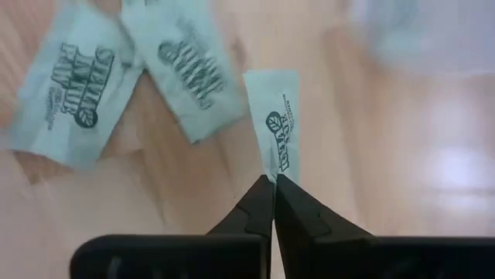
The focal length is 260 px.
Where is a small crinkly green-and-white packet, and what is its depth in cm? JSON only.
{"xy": [85, 72], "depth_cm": 10.3}
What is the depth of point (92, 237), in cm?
11.2
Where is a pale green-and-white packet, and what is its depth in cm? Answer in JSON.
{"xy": [171, 27], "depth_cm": 11.2}
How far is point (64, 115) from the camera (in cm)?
10.2
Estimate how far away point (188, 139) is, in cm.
12.3
